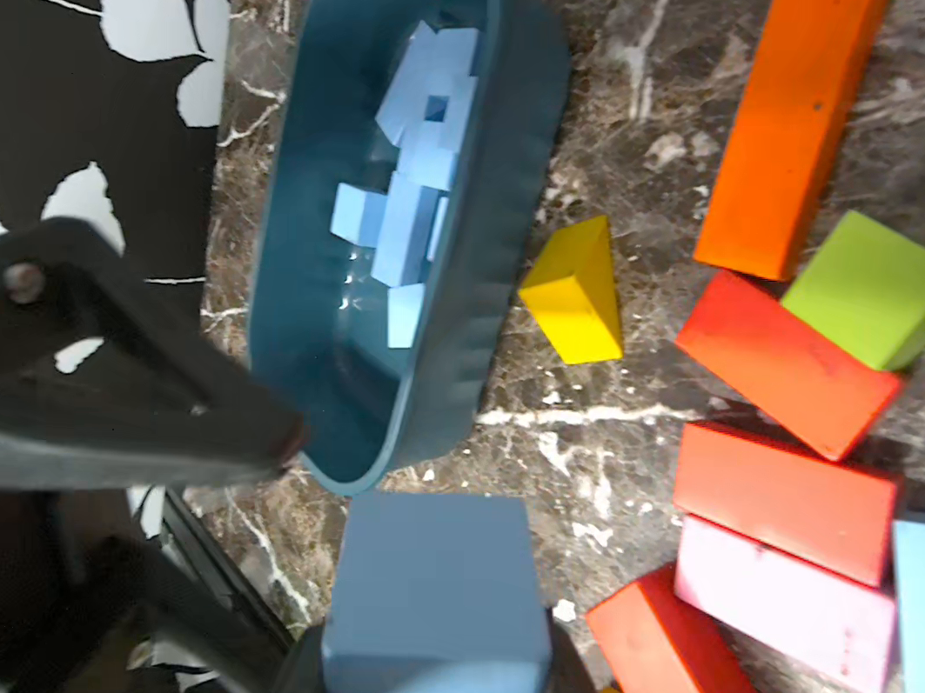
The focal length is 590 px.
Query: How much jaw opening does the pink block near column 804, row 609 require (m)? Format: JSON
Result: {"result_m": 0.028}
